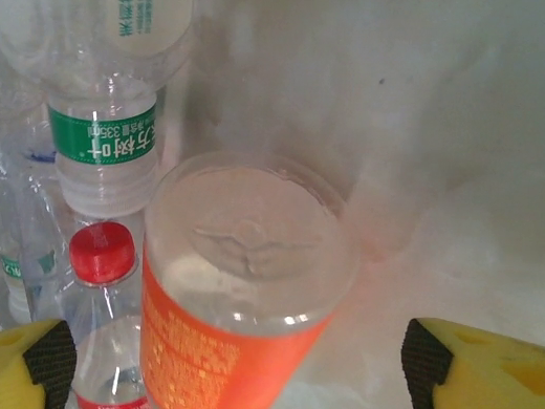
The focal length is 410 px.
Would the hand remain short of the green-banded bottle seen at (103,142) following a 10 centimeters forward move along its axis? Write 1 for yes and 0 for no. 0
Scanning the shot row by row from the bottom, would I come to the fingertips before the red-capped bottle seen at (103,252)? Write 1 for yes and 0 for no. 1
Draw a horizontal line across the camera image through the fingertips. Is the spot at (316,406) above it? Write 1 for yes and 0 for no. 0
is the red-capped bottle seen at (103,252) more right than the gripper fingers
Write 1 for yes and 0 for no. 0
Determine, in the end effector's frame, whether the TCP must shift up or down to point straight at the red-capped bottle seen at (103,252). down
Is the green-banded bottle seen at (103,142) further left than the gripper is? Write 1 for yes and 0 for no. 1
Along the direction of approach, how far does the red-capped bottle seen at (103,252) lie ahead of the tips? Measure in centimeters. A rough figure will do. about 9 centimeters
